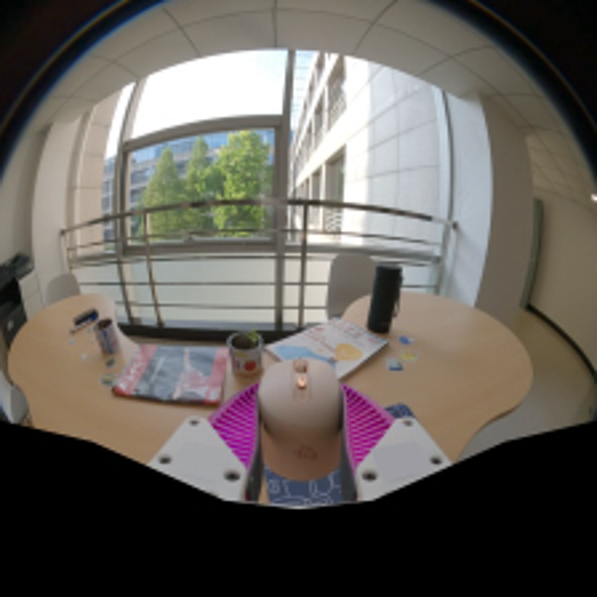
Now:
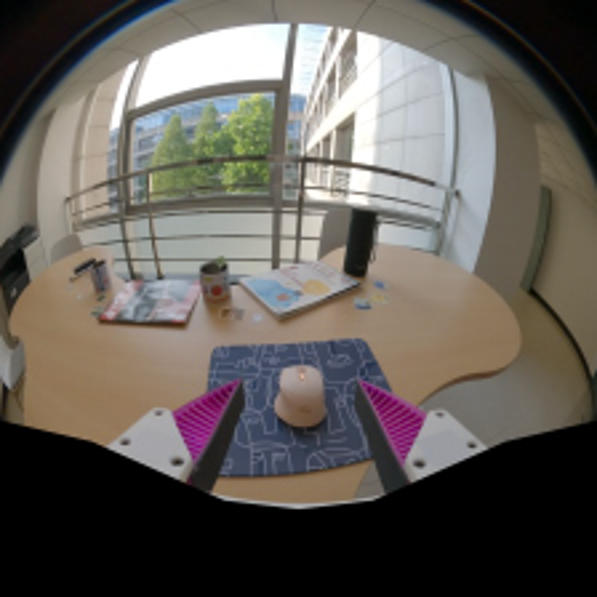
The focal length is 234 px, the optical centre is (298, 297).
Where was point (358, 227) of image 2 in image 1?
[384, 286]
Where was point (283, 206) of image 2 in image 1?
[286, 251]
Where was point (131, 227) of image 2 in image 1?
[129, 270]
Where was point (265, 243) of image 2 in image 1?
[267, 290]
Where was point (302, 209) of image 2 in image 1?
[306, 254]
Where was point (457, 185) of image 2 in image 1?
[454, 216]
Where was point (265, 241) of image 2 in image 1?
[267, 288]
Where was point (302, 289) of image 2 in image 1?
[335, 355]
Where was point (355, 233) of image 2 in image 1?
[381, 291]
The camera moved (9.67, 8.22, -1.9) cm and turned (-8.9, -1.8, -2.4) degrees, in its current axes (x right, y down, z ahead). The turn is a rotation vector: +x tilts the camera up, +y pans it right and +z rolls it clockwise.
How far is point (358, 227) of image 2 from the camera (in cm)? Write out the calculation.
In image 1: (384, 286)
Lens distortion: small
Corrected for the turn = (384, 286) rotated by (8.9, 1.8, 2.4) degrees = (395, 253)
Shift in x = 395 - 358 = 37 px
Pixels from centre = 395 - 298 = 97 px
Depth = (focal length * move right - pixels from centre * move ahead) / shift = (234 * 9.67 - 97 * (-1.9)) / 37 = (2262.78 - (-184.3)) / 37 = 2447.08 / 37 = 66.1 cm
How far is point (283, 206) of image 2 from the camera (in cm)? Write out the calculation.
In image 1: (286, 251)
Lens distortion: small
Corrected for the turn = (286, 251) rotated by (8.9, 1.8, 2.4) degrees = (296, 211)
Shift in x = 296 - 283 = 13 px
Pixels from centre = 296 - 298 = -2 px
Depth = (focal length * move right - pixels from centre * move ahead) / shift = (234 * 9.67 - (-2) * (-1.9)) / 13 = (2262.78 - 3.8) / 13 = 2258.98 / 13 = 173.8 cm
